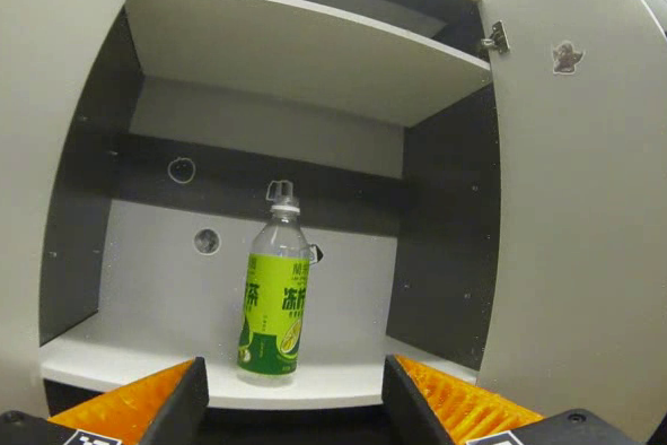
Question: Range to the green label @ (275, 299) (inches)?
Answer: 12.3 inches

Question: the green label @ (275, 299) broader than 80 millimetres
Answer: no

